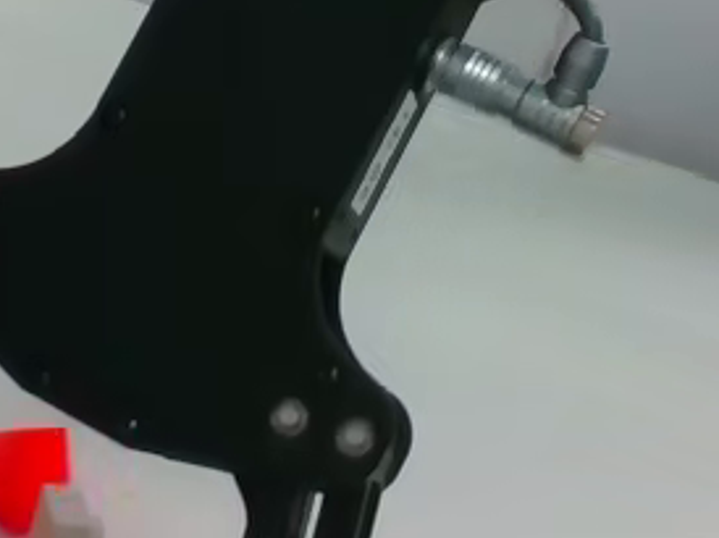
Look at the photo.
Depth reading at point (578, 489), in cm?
50.3 cm
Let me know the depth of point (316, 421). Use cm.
21.9 cm
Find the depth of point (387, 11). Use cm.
22.0 cm
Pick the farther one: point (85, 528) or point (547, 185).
point (547, 185)
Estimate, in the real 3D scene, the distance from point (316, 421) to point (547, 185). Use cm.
56.1 cm
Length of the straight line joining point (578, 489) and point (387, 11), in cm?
30.8 cm
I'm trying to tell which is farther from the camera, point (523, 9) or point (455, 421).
point (523, 9)
